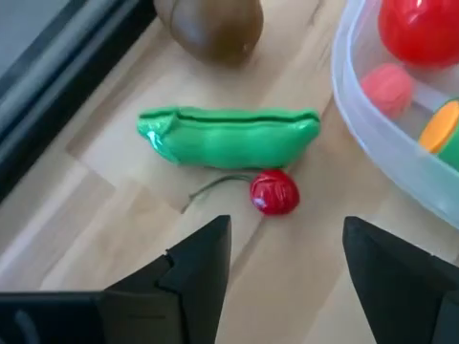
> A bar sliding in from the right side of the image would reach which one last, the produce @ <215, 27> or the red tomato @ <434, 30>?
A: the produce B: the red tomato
A
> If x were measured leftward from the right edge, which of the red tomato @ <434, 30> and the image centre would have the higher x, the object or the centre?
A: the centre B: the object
A
